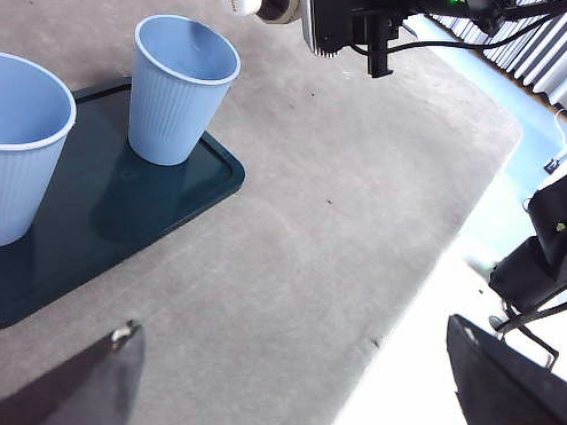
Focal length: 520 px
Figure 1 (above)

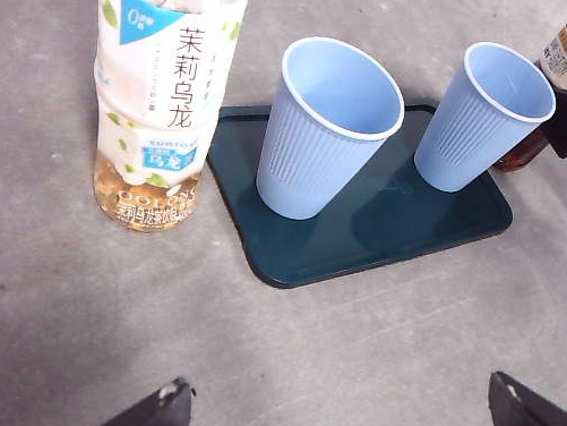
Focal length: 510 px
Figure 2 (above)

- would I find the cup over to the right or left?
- right
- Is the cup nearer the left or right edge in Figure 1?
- left
